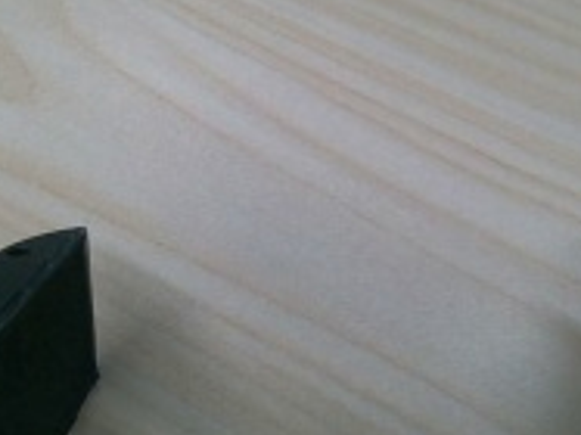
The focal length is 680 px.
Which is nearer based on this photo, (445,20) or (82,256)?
(82,256)

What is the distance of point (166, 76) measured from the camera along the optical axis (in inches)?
5.16

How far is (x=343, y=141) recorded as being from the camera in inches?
4.87

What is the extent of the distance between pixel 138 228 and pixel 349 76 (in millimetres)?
50

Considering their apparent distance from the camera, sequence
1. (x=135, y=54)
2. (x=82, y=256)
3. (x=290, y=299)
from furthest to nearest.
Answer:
(x=135, y=54)
(x=290, y=299)
(x=82, y=256)

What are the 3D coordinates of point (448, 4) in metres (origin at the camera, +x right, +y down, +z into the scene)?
(0.033, -0.044, 0.141)

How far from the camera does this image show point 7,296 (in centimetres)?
7.2

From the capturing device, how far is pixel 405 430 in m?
0.099

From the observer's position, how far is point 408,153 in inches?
4.83

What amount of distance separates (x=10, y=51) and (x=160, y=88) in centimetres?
3.2

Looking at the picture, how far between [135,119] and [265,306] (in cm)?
4.5

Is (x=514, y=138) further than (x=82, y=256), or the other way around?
(x=514, y=138)

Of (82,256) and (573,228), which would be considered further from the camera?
(573,228)

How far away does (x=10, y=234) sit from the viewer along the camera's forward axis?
0.374 feet

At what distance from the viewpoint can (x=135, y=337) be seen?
106 millimetres

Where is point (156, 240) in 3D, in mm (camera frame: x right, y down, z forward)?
(-23, 4, 114)

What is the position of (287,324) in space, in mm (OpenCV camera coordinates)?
(-1, 17, 107)

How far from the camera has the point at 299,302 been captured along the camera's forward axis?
109mm

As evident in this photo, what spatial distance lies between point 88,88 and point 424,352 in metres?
0.079

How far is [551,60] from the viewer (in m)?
0.134

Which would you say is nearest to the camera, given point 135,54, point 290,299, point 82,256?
point 82,256

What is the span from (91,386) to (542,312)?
7.1 cm
